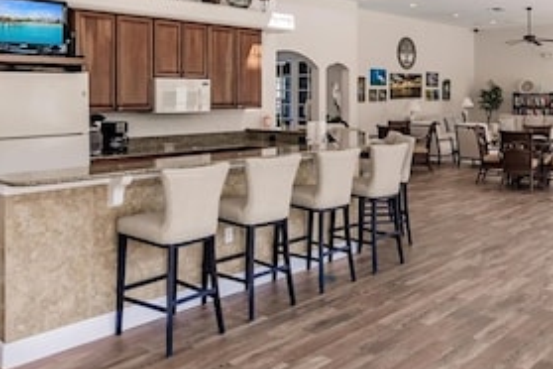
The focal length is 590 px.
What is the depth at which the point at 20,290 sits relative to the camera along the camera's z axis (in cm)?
356

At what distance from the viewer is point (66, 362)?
360cm

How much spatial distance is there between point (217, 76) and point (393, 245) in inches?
109

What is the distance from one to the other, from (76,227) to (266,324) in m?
1.33

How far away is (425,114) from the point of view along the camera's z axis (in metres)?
13.8

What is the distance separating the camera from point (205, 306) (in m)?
4.39

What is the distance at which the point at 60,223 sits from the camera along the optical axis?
12.1 feet

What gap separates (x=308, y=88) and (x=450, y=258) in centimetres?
631

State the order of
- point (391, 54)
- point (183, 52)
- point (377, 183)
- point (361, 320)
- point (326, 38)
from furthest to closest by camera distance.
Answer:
point (391, 54) > point (326, 38) > point (183, 52) > point (377, 183) > point (361, 320)

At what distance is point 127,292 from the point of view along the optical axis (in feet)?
13.3

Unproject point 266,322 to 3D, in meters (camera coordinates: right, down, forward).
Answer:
(-0.04, 0.87, 4.06)

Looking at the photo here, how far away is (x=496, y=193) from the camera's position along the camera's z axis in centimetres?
860

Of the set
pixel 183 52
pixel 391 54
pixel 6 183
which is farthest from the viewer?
pixel 391 54

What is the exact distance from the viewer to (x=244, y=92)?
7.16m

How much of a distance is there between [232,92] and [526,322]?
14.1ft

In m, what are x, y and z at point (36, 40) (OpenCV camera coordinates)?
(-2.05, -1.27, 5.28)

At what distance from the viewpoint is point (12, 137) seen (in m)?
4.99

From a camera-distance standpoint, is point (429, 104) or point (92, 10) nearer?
point (92, 10)

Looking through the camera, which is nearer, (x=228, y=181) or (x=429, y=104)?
(x=228, y=181)

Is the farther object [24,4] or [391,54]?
[391,54]

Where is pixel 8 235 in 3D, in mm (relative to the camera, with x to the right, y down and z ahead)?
(-1423, 245, 3475)

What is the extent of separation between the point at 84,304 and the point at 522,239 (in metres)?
4.23

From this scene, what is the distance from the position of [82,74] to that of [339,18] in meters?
6.27
